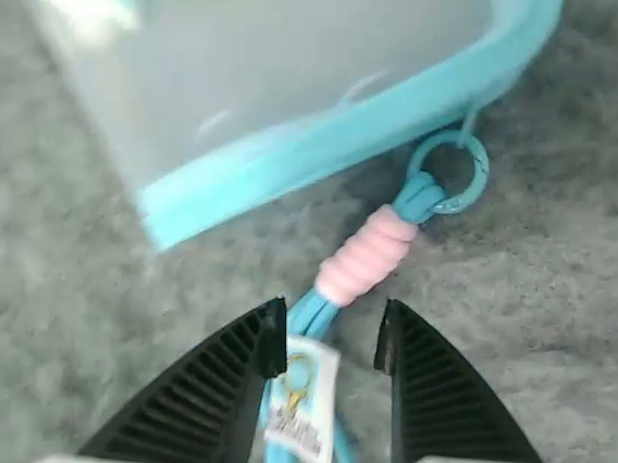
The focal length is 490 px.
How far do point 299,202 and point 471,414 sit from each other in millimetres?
92

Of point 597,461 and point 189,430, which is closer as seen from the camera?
point 189,430

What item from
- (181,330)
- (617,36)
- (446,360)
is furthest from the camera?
(181,330)

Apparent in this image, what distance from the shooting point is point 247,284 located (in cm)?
17.4

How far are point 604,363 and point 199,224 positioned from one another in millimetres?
137

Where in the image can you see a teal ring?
[452, 173]

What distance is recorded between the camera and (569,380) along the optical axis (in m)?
0.16

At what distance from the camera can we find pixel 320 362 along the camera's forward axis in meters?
0.16

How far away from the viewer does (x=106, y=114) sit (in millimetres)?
171

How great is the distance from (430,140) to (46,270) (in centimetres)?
15.0

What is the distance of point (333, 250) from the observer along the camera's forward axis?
0.16 meters

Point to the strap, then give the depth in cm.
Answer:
[326,287], 15.9 cm

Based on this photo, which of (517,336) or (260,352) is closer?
(260,352)

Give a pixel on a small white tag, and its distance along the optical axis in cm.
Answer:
(299, 407), 16.5 cm

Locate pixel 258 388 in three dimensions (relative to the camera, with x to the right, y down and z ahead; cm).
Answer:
(-1.1, 3.6, 11.2)

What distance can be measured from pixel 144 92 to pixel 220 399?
4.43 inches

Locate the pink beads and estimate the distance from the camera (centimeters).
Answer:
(365, 254), 15.2 centimeters

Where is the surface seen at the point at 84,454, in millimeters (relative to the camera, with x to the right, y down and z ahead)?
(-36, 35, 79)

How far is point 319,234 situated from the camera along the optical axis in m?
0.16

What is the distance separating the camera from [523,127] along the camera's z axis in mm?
144

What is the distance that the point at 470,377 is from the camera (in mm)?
99
